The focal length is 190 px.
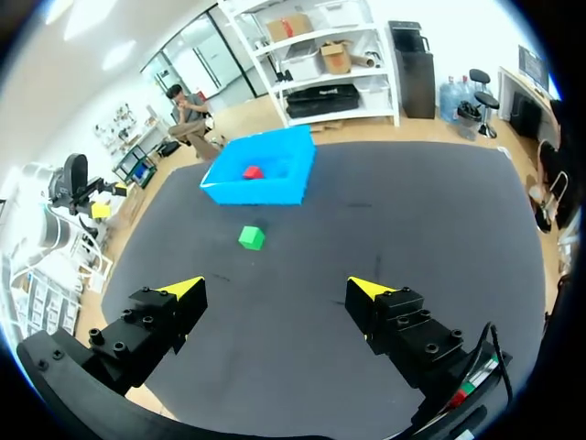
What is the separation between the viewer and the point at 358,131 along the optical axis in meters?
1.545

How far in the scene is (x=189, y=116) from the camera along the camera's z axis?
78.46 inches

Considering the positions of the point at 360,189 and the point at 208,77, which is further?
the point at 208,77

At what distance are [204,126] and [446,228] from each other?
224.9cm

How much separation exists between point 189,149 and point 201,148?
121.3cm

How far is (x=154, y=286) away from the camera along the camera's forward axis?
37.6 cm

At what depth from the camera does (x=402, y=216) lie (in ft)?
0.867

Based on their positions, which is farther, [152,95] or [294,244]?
[152,95]

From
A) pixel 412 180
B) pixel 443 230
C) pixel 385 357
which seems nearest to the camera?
pixel 385 357

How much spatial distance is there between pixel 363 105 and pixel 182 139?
2014 millimetres

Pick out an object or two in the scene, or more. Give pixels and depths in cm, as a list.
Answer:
- box (261, 192): 35.7 cm
- green cube (252, 236): 32.2 cm
- red cube (252, 170): 42.2 cm

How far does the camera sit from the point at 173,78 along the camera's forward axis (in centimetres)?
304.5

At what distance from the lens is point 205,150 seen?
2083 millimetres

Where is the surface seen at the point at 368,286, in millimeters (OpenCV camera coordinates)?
(46, 39, 92)

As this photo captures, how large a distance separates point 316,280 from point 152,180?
12.767 feet

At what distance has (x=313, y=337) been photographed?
21.6cm

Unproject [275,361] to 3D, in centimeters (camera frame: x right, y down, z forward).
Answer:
(-1.0, 20.4, 21.0)

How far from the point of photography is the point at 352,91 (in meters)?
1.469
